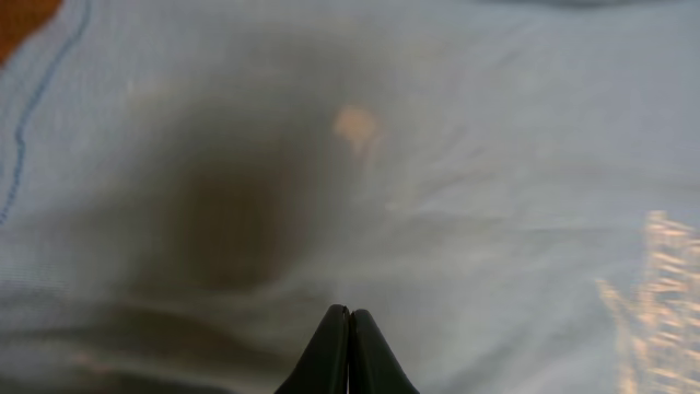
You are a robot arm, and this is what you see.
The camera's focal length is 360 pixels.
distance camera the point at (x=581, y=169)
134 millimeters.
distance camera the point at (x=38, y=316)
114 millimeters.
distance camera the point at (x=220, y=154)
119 millimeters.
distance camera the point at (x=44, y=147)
112 millimeters.
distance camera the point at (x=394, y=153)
126 millimeters.
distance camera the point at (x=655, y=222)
139 millimeters.
